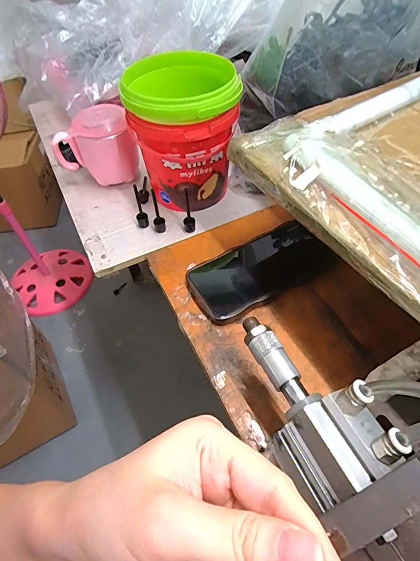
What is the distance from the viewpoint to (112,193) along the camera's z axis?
0.519m

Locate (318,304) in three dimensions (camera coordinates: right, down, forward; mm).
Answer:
(115, 25, 377)

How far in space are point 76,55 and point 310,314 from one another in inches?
20.49

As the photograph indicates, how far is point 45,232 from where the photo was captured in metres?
1.557

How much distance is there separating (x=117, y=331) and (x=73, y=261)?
13.98 inches

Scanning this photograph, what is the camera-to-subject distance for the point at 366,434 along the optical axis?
21.3cm

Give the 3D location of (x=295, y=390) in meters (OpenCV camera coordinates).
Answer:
(0.061, 0.078, 0.254)

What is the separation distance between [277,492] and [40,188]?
5.068 ft

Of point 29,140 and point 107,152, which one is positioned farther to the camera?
point 29,140

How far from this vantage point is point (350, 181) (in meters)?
0.272

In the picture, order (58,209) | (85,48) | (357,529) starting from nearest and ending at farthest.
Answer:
(357,529) → (85,48) → (58,209)

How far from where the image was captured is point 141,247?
448 mm

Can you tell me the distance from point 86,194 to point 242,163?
0.276 metres

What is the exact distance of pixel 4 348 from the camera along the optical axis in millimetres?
680

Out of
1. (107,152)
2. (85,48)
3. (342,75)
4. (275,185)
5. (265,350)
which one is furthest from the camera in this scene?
(85,48)

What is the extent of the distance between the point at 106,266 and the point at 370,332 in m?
0.302

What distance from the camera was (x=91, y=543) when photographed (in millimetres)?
135

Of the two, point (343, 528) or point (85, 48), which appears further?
point (85, 48)

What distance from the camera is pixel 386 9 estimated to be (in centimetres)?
40.9

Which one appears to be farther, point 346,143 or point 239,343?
point 239,343

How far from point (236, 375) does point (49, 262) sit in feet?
4.059

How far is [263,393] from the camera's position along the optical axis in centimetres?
32.3

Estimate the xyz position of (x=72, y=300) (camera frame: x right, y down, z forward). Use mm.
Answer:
(-494, 73, 1277)
